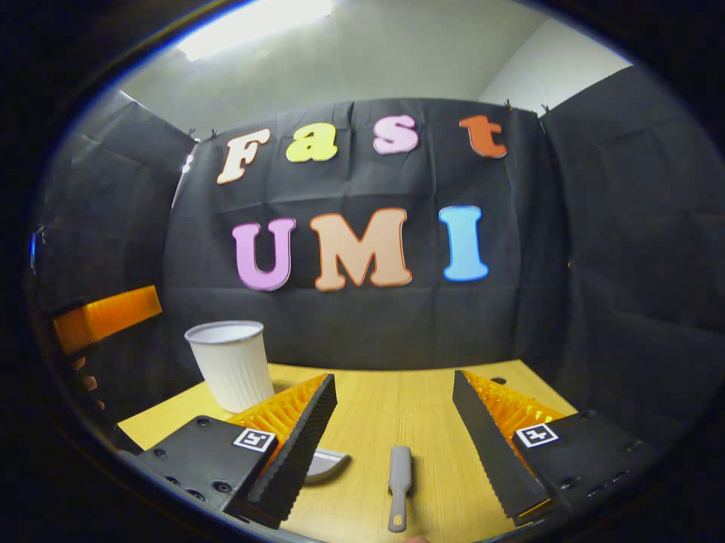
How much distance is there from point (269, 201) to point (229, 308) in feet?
1.26

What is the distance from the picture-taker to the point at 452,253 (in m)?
0.62

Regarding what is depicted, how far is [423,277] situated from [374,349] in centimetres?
25.6

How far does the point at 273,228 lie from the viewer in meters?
0.68

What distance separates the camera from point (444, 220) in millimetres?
628

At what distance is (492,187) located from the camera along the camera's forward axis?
0.62 meters

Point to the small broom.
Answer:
(398,483)

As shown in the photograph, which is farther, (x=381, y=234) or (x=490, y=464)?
(x=381, y=234)

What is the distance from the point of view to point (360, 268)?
64.9 cm

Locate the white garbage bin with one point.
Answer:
[229,366]

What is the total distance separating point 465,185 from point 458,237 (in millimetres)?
176

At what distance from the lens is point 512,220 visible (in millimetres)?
609

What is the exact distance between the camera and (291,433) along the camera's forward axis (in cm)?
7.1

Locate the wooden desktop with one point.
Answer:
(377, 407)

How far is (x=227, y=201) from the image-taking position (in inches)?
27.77

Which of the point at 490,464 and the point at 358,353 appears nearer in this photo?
the point at 490,464

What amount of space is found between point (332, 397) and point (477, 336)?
2.002 ft

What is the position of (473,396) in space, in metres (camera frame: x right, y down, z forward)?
(0.052, 0.066, 0.095)

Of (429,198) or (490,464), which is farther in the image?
(429,198)

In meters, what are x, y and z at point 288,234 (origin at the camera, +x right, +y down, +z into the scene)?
(-0.208, -0.119, 0.671)
